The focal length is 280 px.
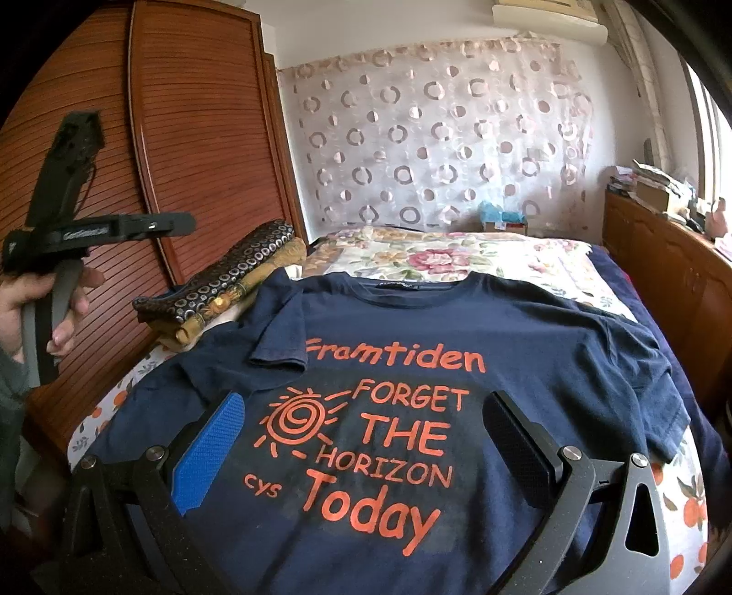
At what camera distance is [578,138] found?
1250mm

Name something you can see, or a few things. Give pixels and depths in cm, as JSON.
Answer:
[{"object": "brown slatted wardrobe door", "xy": [192, 137], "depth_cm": 71.3}, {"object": "navy T-shirt", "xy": [525, 330], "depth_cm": 27.5}, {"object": "bed", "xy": [462, 261], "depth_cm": 108.0}]

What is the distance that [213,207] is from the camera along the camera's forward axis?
2.909ft

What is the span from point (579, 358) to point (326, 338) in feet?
0.879

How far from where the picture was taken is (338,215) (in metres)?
2.214

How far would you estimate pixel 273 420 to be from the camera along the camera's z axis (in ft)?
0.741

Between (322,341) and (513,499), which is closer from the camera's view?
(513,499)

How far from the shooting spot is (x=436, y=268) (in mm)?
1039

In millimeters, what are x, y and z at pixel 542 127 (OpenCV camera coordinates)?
(1172, -1246, 1326)

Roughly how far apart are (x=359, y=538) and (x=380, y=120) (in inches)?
85.48

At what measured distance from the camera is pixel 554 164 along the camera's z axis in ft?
4.704

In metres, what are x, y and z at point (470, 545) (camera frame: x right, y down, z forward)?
(0.061, 0.132, 0.119)

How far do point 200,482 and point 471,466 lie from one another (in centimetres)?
16.3

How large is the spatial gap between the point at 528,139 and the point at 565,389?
196.2cm

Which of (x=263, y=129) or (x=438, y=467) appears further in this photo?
(x=263, y=129)

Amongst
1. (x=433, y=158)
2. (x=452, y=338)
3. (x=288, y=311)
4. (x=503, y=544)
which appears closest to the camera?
(x=503, y=544)

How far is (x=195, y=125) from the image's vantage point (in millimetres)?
708

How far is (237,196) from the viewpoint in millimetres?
991
